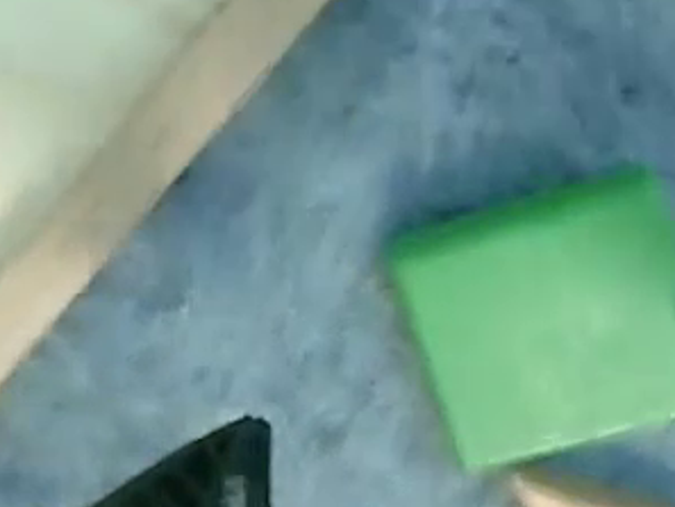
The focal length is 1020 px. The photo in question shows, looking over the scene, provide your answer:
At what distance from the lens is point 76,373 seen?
0.480 feet

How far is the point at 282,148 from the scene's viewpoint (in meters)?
0.14

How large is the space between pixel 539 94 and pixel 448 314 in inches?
1.23

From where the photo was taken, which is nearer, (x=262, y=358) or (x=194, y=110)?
(x=194, y=110)

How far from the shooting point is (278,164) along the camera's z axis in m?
0.14

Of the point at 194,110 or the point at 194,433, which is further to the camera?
the point at 194,433

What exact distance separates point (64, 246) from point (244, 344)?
0.096ft

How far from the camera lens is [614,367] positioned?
13.7 cm

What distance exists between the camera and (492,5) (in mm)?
131

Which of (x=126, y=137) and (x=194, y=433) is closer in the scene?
(x=126, y=137)

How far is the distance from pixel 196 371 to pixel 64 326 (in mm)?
20

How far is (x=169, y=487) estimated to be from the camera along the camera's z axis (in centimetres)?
10.8

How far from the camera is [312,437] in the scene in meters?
0.15

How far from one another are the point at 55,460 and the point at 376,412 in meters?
0.05

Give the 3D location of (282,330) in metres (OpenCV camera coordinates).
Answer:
(-0.008, 0.011, 0.144)

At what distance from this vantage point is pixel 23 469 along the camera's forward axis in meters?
0.15

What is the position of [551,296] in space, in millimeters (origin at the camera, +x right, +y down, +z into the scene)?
(28, 6, 133)

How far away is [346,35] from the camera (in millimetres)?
132

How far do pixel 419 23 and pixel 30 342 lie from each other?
0.215 ft

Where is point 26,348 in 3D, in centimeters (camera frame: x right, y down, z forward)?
(-4.1, 1.3, 13.6)
